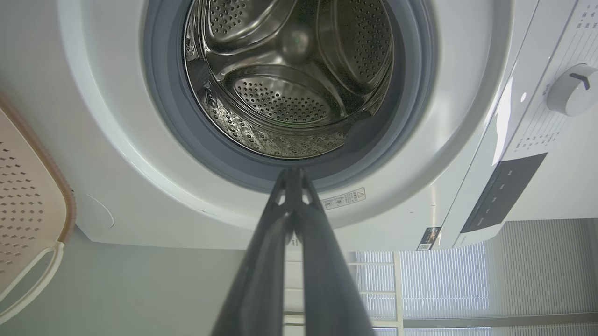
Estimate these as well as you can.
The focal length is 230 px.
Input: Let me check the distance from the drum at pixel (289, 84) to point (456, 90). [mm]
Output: ~473 millimetres
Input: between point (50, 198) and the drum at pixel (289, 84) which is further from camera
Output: The drum at pixel (289, 84)
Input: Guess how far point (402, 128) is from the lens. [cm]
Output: ~30.2 centimetres
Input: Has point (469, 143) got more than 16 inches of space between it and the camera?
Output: No
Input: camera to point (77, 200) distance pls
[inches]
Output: ~15.7 inches
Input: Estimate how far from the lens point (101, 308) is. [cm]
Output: ~52.4 centimetres
